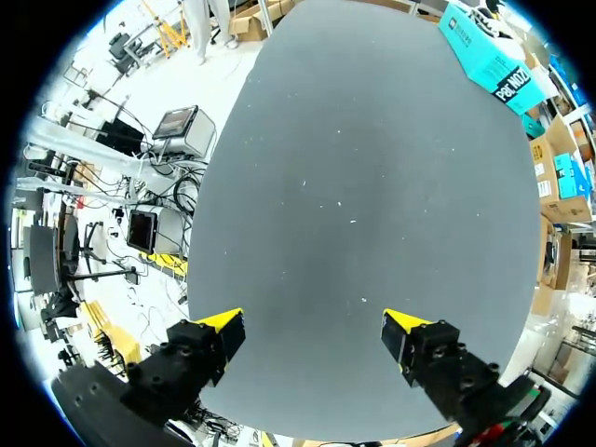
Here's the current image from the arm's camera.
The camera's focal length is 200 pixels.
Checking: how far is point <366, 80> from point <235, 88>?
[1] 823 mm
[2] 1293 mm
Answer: 2
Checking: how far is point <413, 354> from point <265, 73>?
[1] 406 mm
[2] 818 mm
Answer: 1
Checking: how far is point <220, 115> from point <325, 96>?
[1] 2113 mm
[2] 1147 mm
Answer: 2
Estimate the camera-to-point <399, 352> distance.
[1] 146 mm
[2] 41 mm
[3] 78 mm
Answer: 3
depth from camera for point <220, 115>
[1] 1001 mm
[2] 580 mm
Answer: 1
